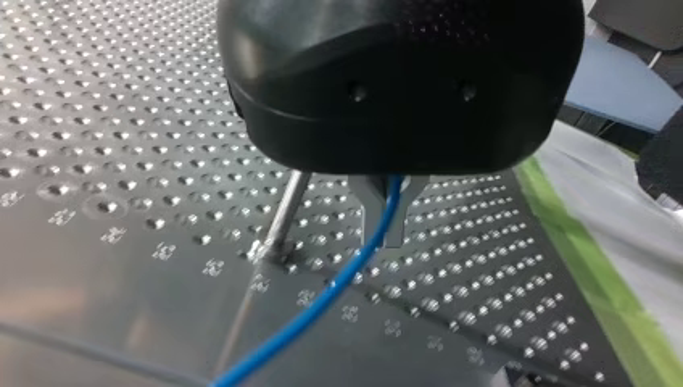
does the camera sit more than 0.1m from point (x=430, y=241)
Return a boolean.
true

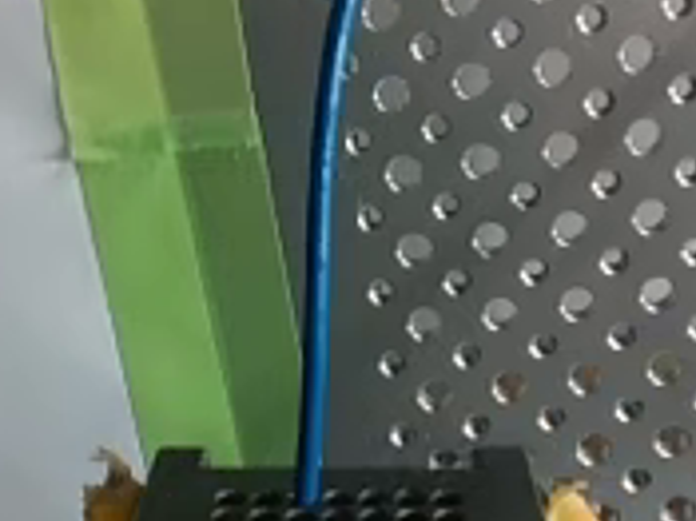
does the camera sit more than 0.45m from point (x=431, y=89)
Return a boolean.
false

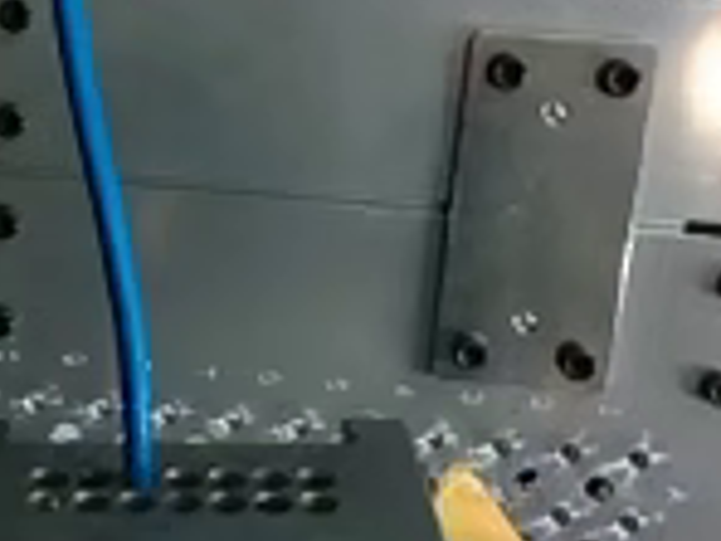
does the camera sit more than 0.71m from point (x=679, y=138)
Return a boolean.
false

